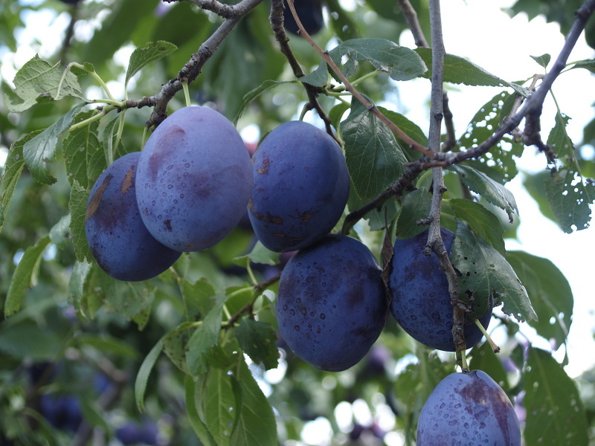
The real width of the leaf with holes @ (488, 276) is roughly 2.0 cm.
The object referred to as the leaf stem @ (92, 74) is roughly 2.1 cm long.
From where the picture was taken, the green leaf @ (370, 152) is about 33.7 cm away.
A grasp on the green leaf @ (370, 152) requires a jaw opening of about 2.0 cm.
The span of the plum @ (193, 179) from edge to edge is 3.6 cm.
